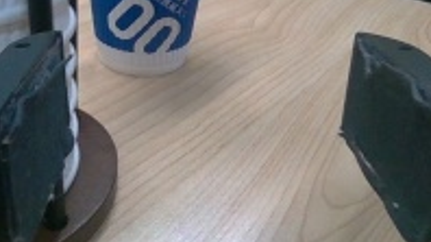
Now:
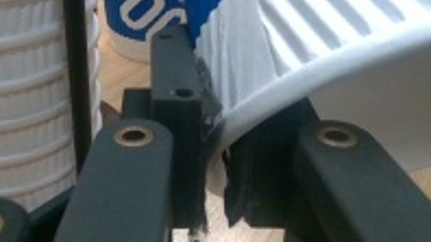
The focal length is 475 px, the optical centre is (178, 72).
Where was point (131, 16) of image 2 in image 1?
[119, 25]
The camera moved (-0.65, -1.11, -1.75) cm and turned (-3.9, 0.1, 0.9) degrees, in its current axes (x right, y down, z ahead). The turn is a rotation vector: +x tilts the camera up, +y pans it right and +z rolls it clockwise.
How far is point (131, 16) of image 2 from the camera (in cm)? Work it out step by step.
Same point in image 1: (119, 25)
Lens distortion: small
Corrected for the turn = (119, 25) rotated by (3.9, -0.1, -0.9) degrees = (117, -7)
Disparity in y = -7 - 16 = -23 px
Pixels from centre = -7 - 72 = -79 px
Depth = (focal length × move down - pixels from centre × move ahead) / disparity = (475 × (-1.11) - (-79) × (-1.75)) / (-23) = (-527.25 - 138.25) / (-23) = -665.5 / (-23) = 28.9 cm
